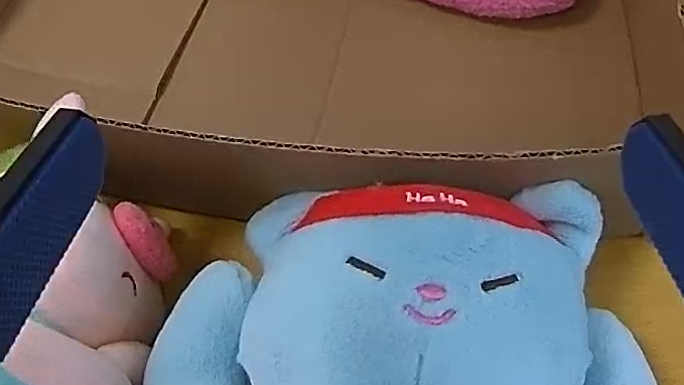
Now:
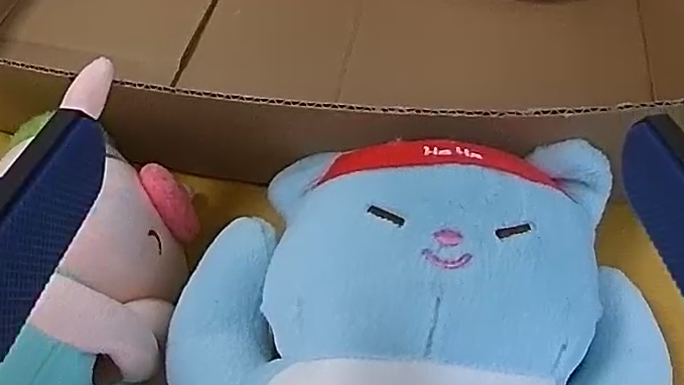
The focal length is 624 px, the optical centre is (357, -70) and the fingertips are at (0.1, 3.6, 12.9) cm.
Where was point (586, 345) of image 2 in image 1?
out of view
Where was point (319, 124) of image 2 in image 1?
[298, 162]
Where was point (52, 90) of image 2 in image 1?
[24, 121]
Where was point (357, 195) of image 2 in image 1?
[336, 243]
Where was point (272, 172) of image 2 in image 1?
[251, 210]
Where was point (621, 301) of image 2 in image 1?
[611, 344]
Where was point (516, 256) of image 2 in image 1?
[502, 308]
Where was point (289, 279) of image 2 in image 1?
[267, 328]
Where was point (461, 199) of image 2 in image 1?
[445, 249]
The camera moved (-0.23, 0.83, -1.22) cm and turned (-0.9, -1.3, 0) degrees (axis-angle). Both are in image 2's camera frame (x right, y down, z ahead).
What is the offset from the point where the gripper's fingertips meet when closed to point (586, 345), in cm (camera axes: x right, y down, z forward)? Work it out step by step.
In image 1: out of view, so can't triangulate
Depth ~ 15.7 cm
Right of the camera ~ 7.3 cm
Down from the camera ~ 13.3 cm
From the fingertips = (right, down, depth) - fingertips = (7.3, 13.3, 15.7) - (0.1, 3.6, 12.9) = (7.2, 9.7, 2.8) cm
Between the fingers? no
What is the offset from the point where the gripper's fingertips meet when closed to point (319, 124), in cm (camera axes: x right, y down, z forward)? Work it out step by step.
In image 1: (298, 162)
Lens distortion: too large to triangulate
Depth ~ 23.4 cm
Right of the camera ~ -1.5 cm
Down from the camera ~ 7.6 cm
From the fingertips = (right, down, depth) - fingertips = (-1.5, 7.6, 23.4) - (0.1, 3.6, 12.9) = (-1.6, 4.0, 10.5) cm
Between the fingers? no
